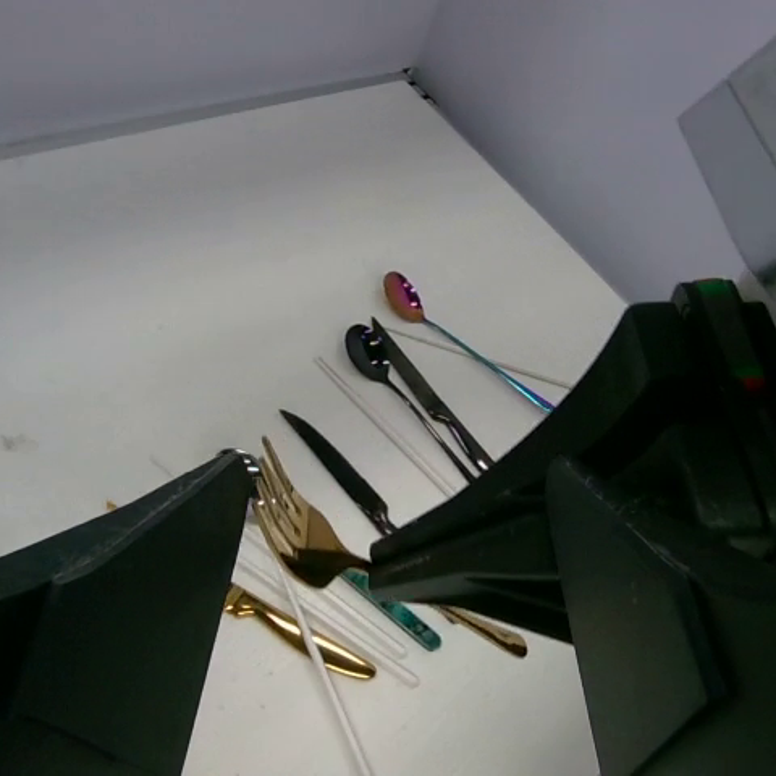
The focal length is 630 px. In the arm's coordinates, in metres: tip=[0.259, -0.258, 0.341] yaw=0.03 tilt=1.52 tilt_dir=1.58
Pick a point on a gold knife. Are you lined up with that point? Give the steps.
Gold knife: at (241, 605)
Spot straight below the gripper: (230, 707)
Error right in the picture ≈ -0.004 m
Error up in the picture ≈ 0.062 m
Picture right, in the arm's axes = (cos(yaw), sin(yaw)) = (cos(0.03), sin(0.03)) = (1.000, 0.030)
Picture up, in the arm's axes = (-sin(yaw), cos(yaw)) = (-0.030, 1.000)
Move = error right * picture right + error up * picture up = -0.004 * (1.000, 0.030) + 0.062 * (-0.030, 1.000) = (-0.006, 0.062) m
Goal = tip + move = (0.259, -0.258) + (-0.006, 0.062) = (0.253, -0.196) m
Length of the move = sqrt((-0.006)^2 + 0.062^2) = 0.062 m
Lined up (within 0.02 m)? 0.062 >= 0.02, so no
